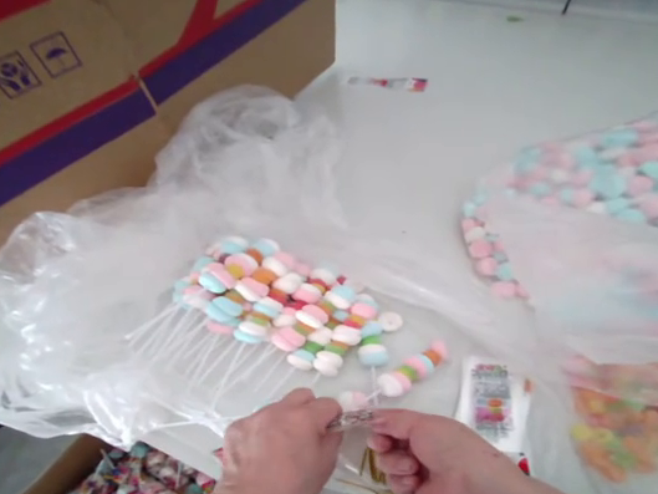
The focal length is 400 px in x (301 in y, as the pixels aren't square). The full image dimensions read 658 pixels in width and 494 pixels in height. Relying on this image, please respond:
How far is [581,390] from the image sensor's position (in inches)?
12.42

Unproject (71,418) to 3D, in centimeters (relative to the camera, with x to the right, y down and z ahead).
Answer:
(-23.0, 20.4, 33.6)

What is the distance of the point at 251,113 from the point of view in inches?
23.34

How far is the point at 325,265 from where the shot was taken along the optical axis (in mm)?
406

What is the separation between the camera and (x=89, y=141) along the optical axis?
423mm

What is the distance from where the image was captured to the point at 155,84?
0.461 meters

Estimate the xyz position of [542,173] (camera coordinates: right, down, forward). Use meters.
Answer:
(0.236, -0.104, 0.459)

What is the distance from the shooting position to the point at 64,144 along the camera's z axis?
0.402 m

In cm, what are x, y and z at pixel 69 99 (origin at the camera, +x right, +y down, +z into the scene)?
(-21.6, -15.9, 38.6)

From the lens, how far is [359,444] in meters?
0.298

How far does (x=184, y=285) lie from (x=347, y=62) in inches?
35.77

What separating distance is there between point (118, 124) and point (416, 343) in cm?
41.4

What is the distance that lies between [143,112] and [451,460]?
0.499m

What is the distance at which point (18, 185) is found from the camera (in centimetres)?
38.6

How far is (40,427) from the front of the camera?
315 millimetres
